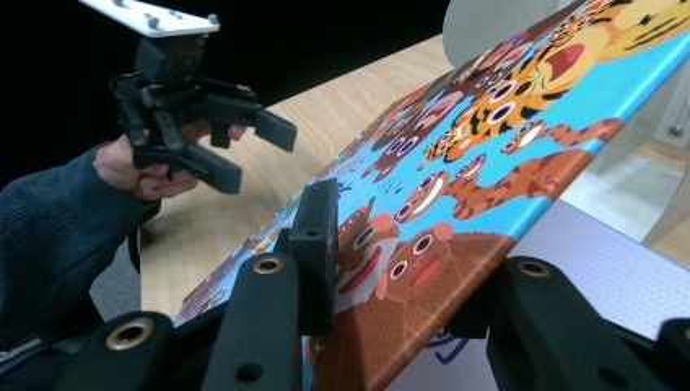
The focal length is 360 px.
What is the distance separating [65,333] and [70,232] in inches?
7.98

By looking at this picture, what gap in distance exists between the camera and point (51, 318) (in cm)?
36.1

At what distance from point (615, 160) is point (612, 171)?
1.2 cm

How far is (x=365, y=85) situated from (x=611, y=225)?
384 mm

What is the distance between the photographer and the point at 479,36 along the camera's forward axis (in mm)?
313

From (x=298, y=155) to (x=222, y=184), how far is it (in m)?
0.22

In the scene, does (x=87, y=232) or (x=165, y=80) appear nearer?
(x=165, y=80)

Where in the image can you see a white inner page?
(586, 261)

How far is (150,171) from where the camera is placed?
11.58 inches

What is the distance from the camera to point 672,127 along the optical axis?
1.036ft

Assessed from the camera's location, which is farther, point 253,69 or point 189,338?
point 253,69

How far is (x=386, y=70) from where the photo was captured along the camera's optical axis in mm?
577

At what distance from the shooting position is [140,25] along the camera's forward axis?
0.22 m

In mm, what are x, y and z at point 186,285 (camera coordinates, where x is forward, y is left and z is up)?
(330, 148, -85)

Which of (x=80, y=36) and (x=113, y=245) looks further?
(x=80, y=36)

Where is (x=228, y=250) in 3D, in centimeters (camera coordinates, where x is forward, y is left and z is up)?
(35.4, 11.6, -5.5)

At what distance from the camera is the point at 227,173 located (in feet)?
0.77

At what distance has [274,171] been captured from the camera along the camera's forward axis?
436 mm
